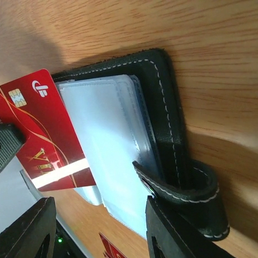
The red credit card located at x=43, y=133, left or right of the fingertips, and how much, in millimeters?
Left 38 millimeters.

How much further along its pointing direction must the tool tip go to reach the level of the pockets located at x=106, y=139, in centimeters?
Around 2.4 centimeters.

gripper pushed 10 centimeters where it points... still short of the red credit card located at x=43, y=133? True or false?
False.

